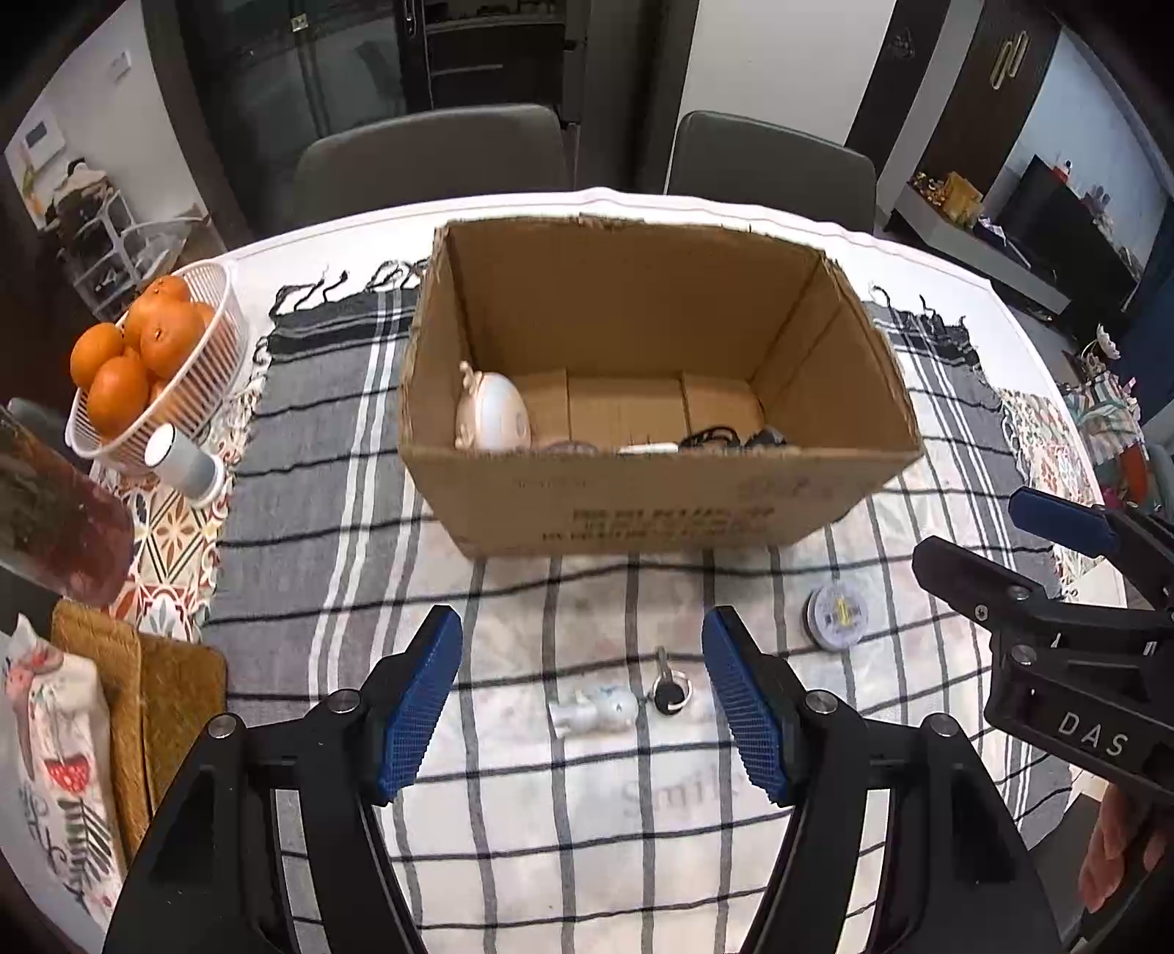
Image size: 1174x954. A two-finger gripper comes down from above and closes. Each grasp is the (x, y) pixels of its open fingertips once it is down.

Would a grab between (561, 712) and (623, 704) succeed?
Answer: No

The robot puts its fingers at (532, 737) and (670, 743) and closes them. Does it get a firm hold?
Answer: No

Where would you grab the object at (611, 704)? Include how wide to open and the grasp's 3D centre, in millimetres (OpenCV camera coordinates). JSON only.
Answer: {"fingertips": [[584, 671], [601, 745]], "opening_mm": 47, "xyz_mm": [6, 126, 251]}

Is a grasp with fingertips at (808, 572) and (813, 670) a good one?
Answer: No

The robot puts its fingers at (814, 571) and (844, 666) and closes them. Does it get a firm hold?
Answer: No

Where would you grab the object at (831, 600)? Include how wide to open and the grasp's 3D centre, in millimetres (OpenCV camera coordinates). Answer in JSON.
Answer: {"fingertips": [[784, 623], [872, 615]], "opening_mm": 80, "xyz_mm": [179, 86, 280]}

